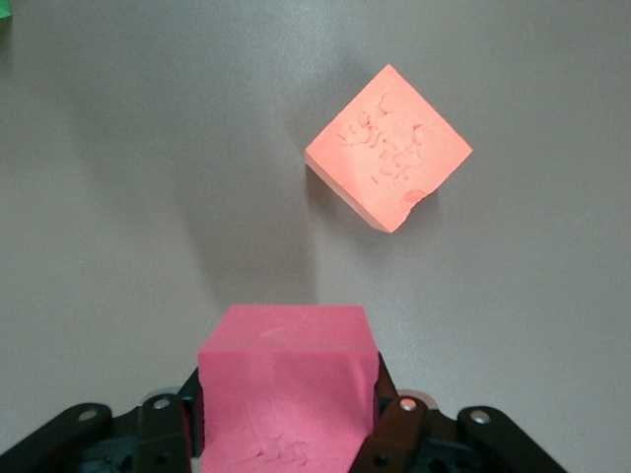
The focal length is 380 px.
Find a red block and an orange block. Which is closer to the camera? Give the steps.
Red block: at (286, 387), depth ~ 12.2 cm
Orange block: at (388, 146), depth ~ 19.3 cm
Depths: 12.2 < 19.3
Closer to the camera: red block
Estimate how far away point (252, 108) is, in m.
0.243
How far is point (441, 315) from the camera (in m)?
0.262
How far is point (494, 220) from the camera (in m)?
0.256
